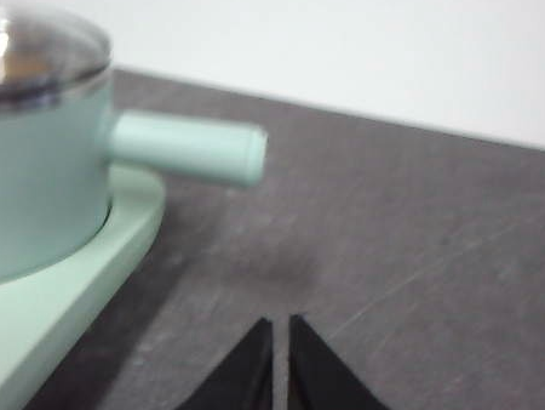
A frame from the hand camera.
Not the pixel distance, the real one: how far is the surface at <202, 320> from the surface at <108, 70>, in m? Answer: 0.155 m.
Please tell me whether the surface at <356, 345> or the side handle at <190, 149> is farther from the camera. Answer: The surface at <356, 345>.
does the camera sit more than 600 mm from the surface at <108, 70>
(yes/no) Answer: No.
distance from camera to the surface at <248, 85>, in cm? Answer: 73.0 cm.
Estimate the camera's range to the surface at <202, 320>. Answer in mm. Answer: 334 mm.
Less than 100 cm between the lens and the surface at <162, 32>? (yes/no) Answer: Yes.
